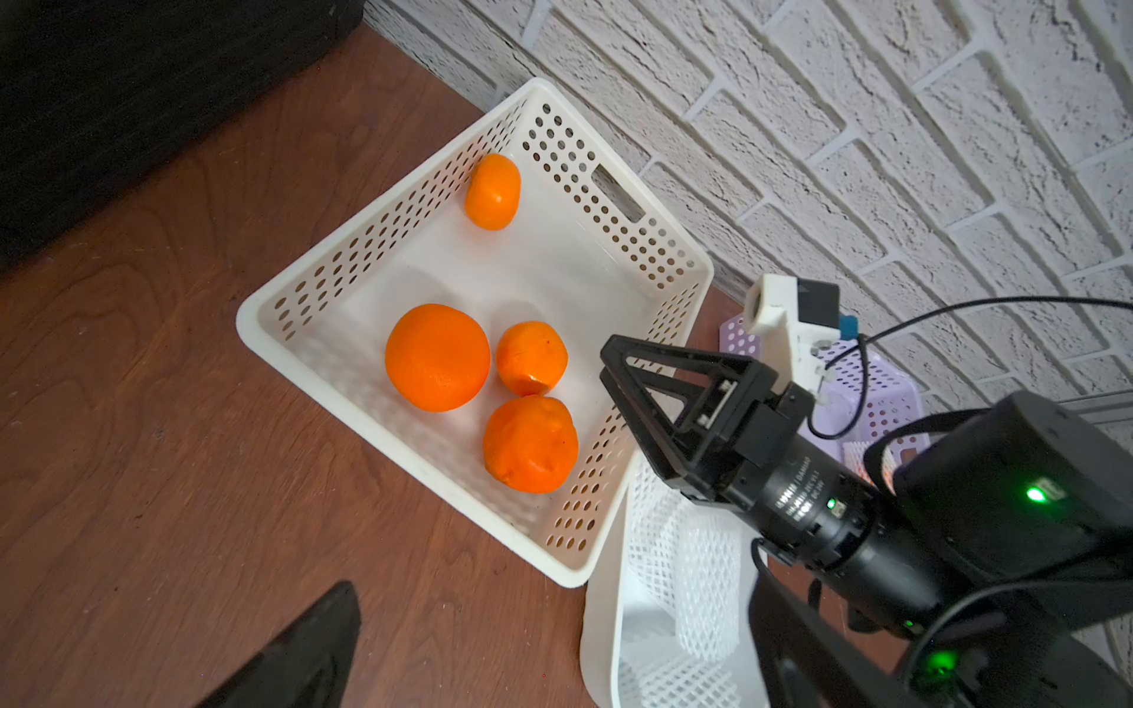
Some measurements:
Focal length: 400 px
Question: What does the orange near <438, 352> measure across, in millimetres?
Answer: Around 73mm.

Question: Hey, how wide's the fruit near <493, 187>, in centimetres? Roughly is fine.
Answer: Around 5cm.

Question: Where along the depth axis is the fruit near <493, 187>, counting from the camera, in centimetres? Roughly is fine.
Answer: Around 36cm.

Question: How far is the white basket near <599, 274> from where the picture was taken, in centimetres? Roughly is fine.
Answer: Around 45cm.

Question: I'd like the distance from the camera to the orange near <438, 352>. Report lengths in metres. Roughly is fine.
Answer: Around 0.28m.

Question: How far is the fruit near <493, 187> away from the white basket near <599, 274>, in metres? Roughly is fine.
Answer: Around 0.15m.

